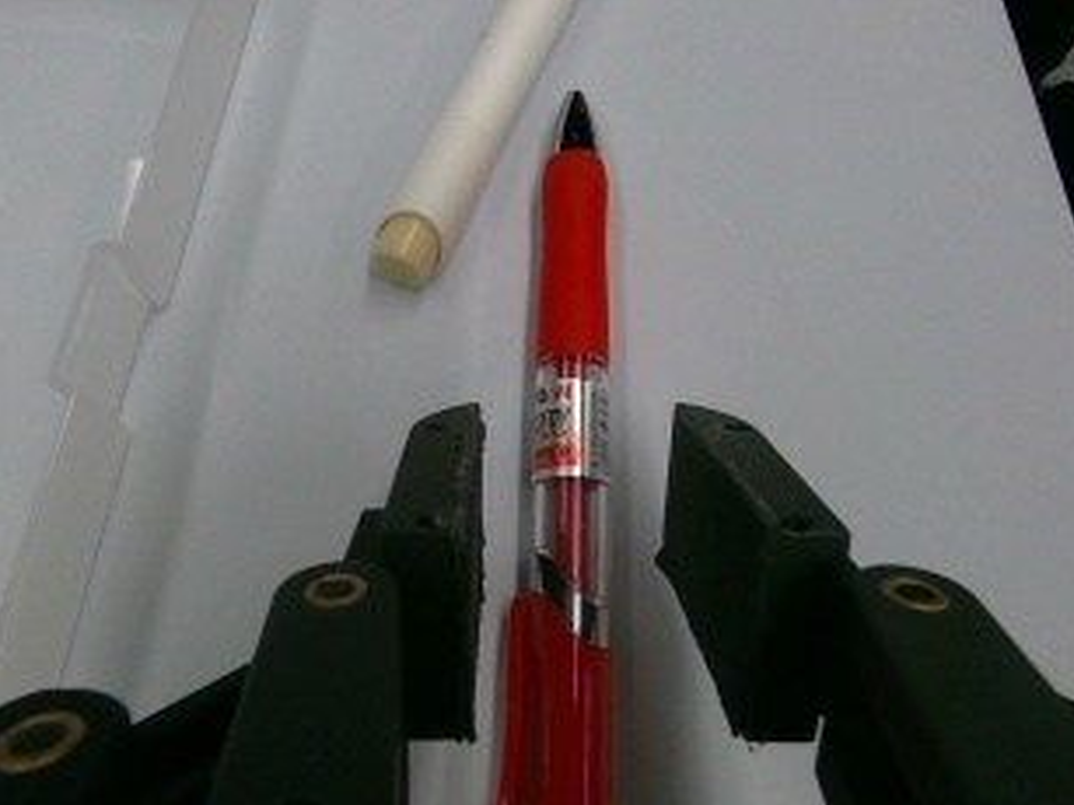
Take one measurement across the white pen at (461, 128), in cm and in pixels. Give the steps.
Physical size ~ 1.1 cm
Edges: (441, 117), (497, 147)
Apparent size = sqrt((497 - 441)**2 + (147 - 117)**2) = 64 px
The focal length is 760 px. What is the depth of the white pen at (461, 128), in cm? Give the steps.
Depth = focal length * physical size / apparent size = 760 * 1.1 / 64 = 13.1 cm
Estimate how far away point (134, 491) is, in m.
0.119
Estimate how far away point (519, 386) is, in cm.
12.7
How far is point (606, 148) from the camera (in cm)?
14.3
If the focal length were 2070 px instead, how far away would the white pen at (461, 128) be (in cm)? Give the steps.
Depth = focal length * physical size / apparent size = 2070 * 1.1 / 64 = 35.6 cm
